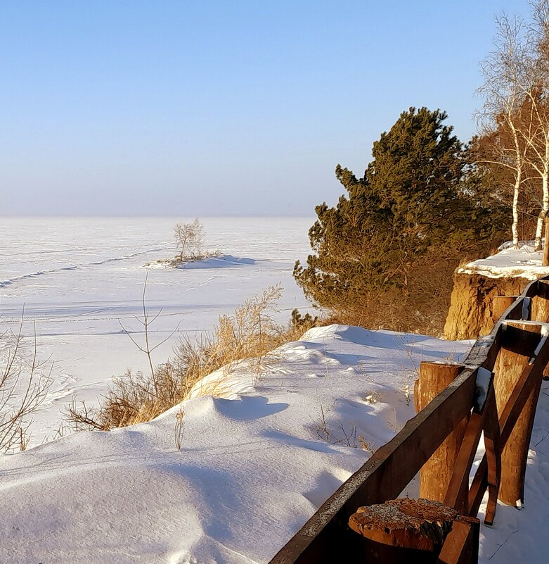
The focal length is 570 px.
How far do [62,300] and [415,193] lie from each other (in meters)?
18.8

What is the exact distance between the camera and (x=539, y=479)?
3.64 metres

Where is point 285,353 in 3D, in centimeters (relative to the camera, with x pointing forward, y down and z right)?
(679, 85, 13)

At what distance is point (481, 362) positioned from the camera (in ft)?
7.50

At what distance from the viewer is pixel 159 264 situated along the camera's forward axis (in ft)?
155

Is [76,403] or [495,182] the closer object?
[76,403]

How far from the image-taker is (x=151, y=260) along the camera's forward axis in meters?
51.4

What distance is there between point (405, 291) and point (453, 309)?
7.83 meters

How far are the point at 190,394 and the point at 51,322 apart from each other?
18670 millimetres

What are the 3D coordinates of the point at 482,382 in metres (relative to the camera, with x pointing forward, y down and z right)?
(2.20, 0.39, 0.80)

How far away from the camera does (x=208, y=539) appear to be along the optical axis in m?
2.49

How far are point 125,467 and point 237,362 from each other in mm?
3599

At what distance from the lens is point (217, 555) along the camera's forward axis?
2.40 metres

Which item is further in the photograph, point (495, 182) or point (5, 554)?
point (495, 182)

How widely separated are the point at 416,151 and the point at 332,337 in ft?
43.2

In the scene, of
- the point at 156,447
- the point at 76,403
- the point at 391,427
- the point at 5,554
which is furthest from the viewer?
the point at 76,403

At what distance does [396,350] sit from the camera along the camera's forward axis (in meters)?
7.33

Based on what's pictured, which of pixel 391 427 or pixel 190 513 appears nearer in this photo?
pixel 190 513

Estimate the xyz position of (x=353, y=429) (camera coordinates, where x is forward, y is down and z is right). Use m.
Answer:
(4.23, 1.09, 0.59)

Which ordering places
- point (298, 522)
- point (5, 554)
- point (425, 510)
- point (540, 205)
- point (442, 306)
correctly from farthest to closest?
point (540, 205)
point (442, 306)
point (298, 522)
point (5, 554)
point (425, 510)

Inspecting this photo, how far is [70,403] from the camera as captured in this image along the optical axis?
10.7 meters

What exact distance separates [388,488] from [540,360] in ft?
7.39

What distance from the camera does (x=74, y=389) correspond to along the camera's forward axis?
12.2 metres
